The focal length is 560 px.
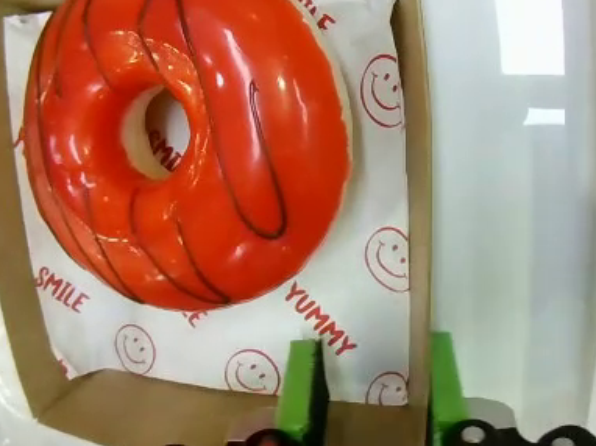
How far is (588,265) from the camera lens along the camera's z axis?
0.448 ft

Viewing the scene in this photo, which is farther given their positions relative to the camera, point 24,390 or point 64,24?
point 24,390

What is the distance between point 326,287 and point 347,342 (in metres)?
0.02

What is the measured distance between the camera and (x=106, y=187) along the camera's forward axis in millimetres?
133

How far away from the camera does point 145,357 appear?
0.19 meters

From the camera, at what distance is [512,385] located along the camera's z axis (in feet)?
0.49

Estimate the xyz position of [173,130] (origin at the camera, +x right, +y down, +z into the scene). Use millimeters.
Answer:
(-35, -26, 156)

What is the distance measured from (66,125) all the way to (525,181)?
0.12 m

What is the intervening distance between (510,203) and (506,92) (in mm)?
29

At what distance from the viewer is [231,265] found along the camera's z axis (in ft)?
0.41

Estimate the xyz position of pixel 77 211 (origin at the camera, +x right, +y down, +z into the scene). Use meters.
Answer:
(-0.055, -0.003, 0.134)

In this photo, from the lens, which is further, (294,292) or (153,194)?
(294,292)

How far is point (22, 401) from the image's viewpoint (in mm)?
222

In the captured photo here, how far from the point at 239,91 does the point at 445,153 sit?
0.193ft

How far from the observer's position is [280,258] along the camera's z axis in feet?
0.42

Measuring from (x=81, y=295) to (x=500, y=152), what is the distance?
141 millimetres

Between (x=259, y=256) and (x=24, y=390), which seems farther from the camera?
(x=24, y=390)

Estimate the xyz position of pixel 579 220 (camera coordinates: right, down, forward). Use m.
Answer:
(0.074, -0.001, 0.135)

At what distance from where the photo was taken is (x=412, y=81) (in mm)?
129

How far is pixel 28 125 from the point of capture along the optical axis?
0.14m

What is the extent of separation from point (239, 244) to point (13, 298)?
0.311 ft
